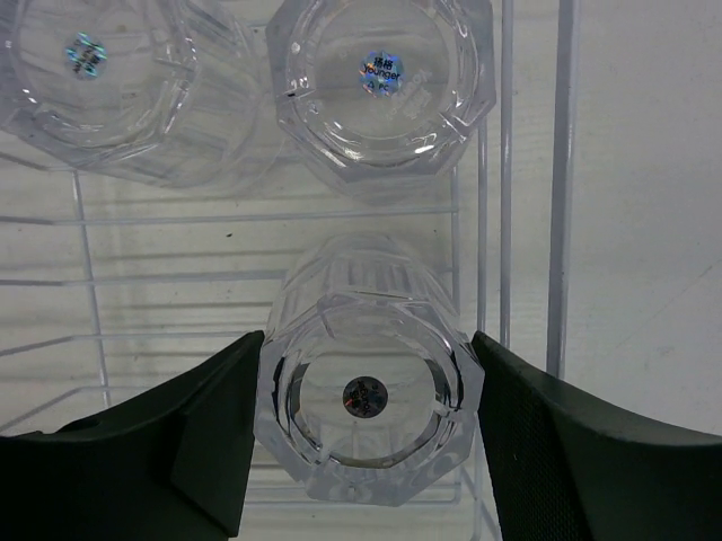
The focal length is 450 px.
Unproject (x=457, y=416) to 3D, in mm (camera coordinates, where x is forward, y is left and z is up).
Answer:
(122, -24, -38)

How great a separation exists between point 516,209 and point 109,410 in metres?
0.21

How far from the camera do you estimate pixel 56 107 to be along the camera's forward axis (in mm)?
131

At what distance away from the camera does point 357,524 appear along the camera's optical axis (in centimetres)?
27.4

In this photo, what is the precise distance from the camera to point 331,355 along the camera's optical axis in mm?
120

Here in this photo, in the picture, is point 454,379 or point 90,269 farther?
point 90,269

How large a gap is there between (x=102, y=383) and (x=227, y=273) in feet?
0.35

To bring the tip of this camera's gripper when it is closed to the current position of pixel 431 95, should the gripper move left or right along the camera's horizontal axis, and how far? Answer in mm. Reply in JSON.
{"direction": "right", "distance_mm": 19}

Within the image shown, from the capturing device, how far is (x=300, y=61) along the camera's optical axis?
0.406ft

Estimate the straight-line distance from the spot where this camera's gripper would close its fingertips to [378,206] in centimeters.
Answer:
10.4

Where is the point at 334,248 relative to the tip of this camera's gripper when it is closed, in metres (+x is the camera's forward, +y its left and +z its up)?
(0.086, 0.017, 0.033)

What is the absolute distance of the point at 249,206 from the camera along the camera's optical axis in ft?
0.79

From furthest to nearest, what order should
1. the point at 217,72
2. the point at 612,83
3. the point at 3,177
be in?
the point at 3,177, the point at 612,83, the point at 217,72

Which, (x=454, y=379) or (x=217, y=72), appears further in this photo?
(x=217, y=72)

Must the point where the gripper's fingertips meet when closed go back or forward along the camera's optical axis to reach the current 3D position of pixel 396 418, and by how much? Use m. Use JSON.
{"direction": "back", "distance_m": 0.026}

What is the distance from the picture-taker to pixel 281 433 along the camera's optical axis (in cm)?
12.2

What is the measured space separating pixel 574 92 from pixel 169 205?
222 mm

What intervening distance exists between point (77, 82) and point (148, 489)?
0.12 m

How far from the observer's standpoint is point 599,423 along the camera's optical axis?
7.6 centimetres

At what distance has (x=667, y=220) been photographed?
231 mm

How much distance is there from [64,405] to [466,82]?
0.955 ft

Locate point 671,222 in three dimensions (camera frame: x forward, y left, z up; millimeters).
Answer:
(231, -159, 29)

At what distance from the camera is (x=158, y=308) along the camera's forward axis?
0.835 feet

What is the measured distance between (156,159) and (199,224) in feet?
0.37

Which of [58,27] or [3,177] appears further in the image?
[3,177]

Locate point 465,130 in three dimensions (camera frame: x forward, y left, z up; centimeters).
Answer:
(12.8, -2.8, 4.3)

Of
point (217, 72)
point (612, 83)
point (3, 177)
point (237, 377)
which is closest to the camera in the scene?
point (237, 377)
